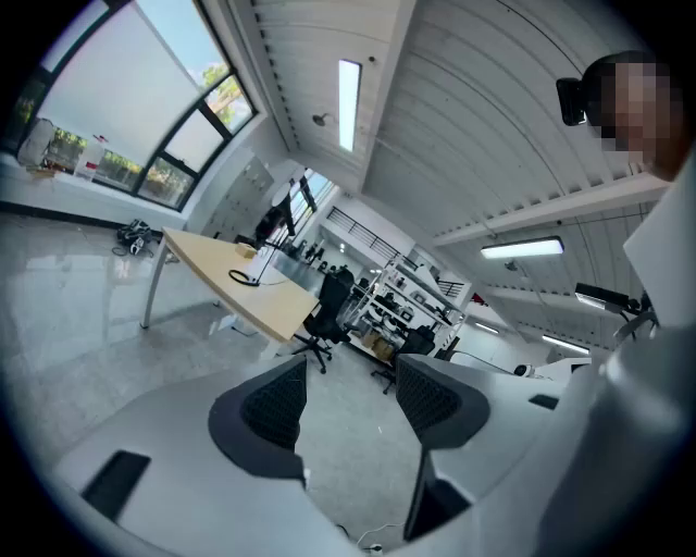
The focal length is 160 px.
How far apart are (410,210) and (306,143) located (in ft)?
8.29

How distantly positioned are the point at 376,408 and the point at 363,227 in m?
4.23

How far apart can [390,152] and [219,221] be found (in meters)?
2.79

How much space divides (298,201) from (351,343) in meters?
4.45

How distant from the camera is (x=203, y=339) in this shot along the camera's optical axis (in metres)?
1.09

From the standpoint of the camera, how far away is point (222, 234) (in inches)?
94.39

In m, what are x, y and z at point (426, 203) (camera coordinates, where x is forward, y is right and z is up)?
(2.445, 1.305, 1.212)

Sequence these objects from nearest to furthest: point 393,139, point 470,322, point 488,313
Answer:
point 393,139 < point 488,313 < point 470,322

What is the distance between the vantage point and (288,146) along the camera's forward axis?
2.82 metres

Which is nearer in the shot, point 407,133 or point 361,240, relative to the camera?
point 407,133

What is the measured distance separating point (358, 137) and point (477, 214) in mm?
2008

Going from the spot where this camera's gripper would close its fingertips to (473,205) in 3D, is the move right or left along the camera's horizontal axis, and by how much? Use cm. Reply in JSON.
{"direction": "right", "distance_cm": 166.3}

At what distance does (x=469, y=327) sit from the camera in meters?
4.72

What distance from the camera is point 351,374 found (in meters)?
2.08

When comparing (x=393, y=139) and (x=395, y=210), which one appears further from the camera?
(x=395, y=210)

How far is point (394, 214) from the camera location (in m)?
3.24

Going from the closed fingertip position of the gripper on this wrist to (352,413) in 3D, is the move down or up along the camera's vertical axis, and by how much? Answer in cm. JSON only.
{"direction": "down", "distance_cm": 133.7}

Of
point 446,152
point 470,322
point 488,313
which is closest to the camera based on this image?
point 446,152

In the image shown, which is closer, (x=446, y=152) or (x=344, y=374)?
(x=446, y=152)

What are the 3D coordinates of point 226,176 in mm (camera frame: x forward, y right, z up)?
(1926, -1847, 1524)

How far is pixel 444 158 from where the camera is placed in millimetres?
1466

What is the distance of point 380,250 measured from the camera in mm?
4669

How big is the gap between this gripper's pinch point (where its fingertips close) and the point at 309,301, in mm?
1327

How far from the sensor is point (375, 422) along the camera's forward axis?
139.6cm

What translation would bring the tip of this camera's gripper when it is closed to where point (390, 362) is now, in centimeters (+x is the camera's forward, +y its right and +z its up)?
(258.9, 75.8, -149.5)

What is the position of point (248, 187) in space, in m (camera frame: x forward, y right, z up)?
(2.295, -1.665, 1.491)

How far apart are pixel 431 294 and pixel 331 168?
3.39 meters
